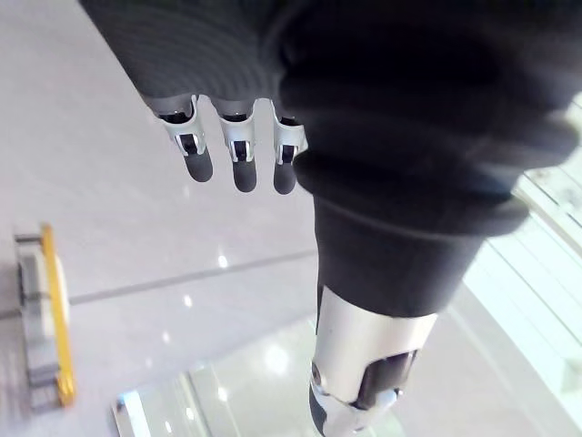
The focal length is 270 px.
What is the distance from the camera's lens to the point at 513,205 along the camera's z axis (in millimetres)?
66

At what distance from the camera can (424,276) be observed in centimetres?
8.4

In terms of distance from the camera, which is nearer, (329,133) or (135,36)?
(329,133)

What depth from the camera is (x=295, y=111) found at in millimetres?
71

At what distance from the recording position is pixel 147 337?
50.5cm

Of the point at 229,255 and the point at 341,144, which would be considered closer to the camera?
the point at 341,144

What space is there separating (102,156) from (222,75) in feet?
2.58

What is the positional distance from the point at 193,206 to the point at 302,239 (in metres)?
0.36

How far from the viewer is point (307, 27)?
2.29 inches

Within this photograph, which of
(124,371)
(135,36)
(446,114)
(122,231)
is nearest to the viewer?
(446,114)

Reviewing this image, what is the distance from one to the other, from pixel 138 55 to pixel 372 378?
0.16 m

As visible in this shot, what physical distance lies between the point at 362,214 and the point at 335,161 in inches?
0.64

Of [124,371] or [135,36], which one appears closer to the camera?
[135,36]

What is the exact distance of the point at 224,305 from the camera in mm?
643

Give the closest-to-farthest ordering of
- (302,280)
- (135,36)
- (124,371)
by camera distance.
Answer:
(135,36) → (124,371) → (302,280)

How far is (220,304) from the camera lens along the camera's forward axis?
0.64 metres

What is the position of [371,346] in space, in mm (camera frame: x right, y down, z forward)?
(29, 47, 107)

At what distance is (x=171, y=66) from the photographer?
94mm

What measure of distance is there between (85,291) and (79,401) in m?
0.18

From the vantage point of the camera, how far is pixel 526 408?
3.365ft

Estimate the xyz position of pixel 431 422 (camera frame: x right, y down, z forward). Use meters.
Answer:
(0.390, 0.572, 0.799)

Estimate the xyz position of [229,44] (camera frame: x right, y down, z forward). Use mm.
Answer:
(-17, -45, 68)

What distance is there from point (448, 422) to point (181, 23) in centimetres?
110.8
